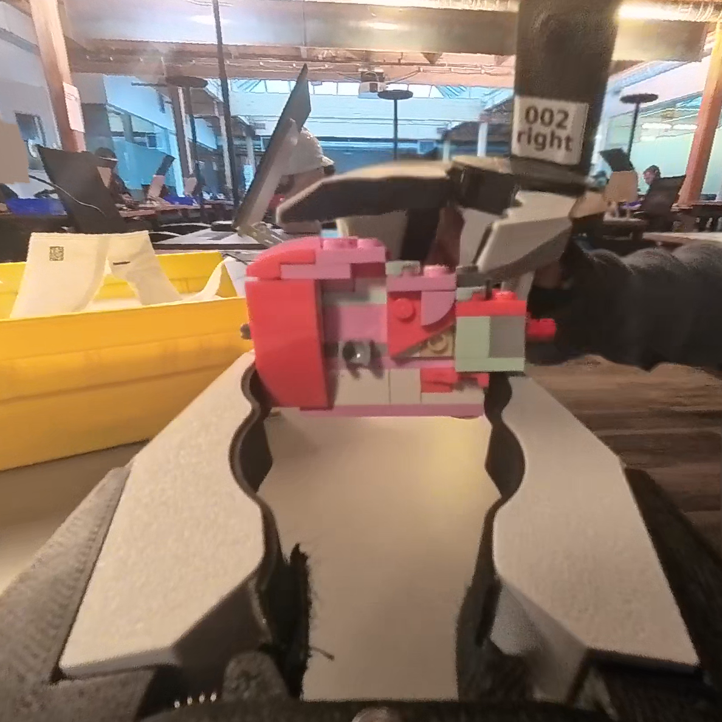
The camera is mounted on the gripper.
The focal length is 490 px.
The red-and-pink toy brick model at (388, 328) lies at roughly 11 centimetres from the camera.
In this image, the depth of the spot at pixel (646, 590) is roughly 6 centimetres.
The range from the camera to the spot at pixel (578, 400) is 205 centimetres.
Between the spot at pixel (426, 422) and the spot at pixel (445, 601), the one closer to the camera is the spot at pixel (445, 601).
Seen from the camera, the spot at pixel (536, 227) lies at a depth of 18 centimetres.
Looking at the spot at pixel (161, 637) and the spot at pixel (398, 398), the camera sits closer to the spot at pixel (161, 637).
